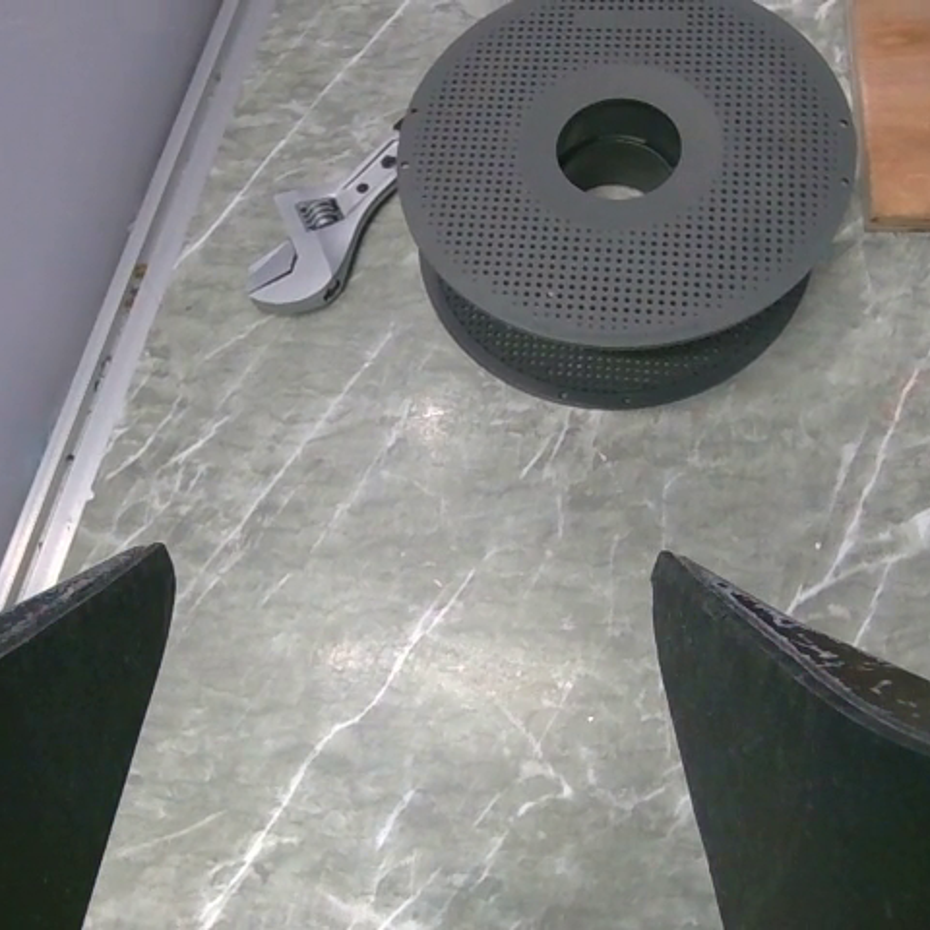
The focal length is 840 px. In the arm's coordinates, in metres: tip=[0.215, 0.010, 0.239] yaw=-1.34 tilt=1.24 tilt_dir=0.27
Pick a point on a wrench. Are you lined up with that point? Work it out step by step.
Wrench: pixel (324, 204)
Where the gripper would land, going straight down: (483, 693)
Gap right in the picture ~ -0.083 m
Gap up in the picture ~ 0.250 m
Picture right, in the arm's axes = (cos(yaw), sin(yaw)) = (cos(-1.34), sin(-1.34)) = (0.229, -0.973)
Picture up, in the arm's axes = (-sin(yaw), cos(yaw)) = (0.973, 0.229)
Move = gap right * picture right + gap up * picture up = -0.083 * (0.229, -0.973) + 0.250 * (0.973, 0.229) = (0.224, 0.138) m
Goal = tip + move = (0.215, 0.010) + (0.224, 0.138) = (0.439, 0.148) m
Length of the move = sqrt(0.224**2 + 0.138**2) = 0.263 m
Lined up (within 0.02 m)? 0.263 >= 0.02, so no
